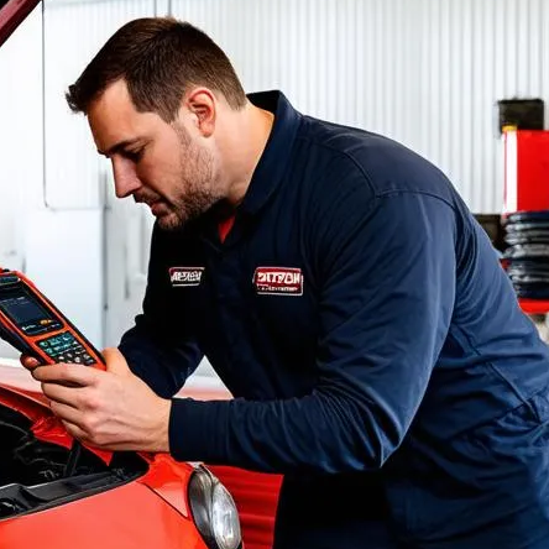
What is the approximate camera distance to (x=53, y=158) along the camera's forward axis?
29.3ft

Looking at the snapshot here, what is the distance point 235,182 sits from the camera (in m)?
2.09

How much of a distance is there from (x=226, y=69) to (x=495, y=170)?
4332mm

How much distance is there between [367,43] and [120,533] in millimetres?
5029

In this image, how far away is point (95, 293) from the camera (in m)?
8.36

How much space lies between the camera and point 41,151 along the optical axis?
905 centimetres

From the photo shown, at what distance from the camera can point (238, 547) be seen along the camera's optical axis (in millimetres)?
2316

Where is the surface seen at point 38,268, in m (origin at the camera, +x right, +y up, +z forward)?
(-1.59, 0.04, 8.80)

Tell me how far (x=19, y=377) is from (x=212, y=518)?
2426mm

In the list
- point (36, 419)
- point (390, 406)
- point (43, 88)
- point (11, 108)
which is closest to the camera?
point (390, 406)

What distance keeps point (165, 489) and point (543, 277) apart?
3.12 metres

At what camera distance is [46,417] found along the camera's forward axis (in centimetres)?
274

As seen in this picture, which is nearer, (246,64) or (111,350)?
(111,350)

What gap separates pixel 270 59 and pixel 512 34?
65.2 inches

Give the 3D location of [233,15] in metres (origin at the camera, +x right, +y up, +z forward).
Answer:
(-0.24, 1.46, 7.60)

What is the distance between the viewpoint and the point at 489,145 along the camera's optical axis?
20.6ft

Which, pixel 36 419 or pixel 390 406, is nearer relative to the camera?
pixel 390 406

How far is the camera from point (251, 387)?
86.0 inches

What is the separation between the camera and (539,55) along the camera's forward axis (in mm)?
6014

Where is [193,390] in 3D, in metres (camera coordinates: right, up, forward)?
(-0.33, -0.47, 5.34)

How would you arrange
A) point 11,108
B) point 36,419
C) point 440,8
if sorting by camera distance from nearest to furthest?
point 36,419 → point 440,8 → point 11,108

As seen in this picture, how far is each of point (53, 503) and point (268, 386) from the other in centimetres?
41

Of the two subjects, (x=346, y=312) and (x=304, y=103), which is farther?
(x=304, y=103)
